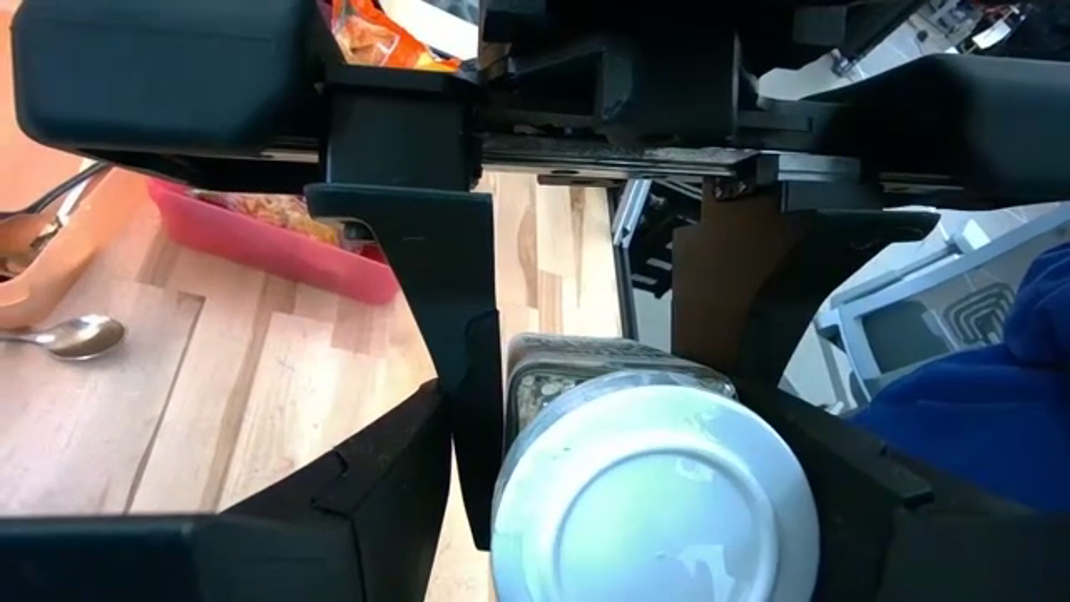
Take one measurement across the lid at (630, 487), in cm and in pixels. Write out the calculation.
Physical size ≈ 4.1 cm
Edge pixels: (500, 487), (808, 487)
Size in the image = 808 - 500 = 308 px
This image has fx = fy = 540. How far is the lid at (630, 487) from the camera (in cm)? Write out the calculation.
Distance from the camera = focal length · physical size / size in the image = 540 · 4.1 / 308 = 7.2 cm
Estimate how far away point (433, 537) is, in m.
0.09
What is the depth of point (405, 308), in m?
0.45
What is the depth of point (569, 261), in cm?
56.8
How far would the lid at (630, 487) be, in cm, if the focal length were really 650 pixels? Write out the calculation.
Distance from the camera = focal length · physical size / size in the image = 650 · 4.1 / 308 = 8.7 cm
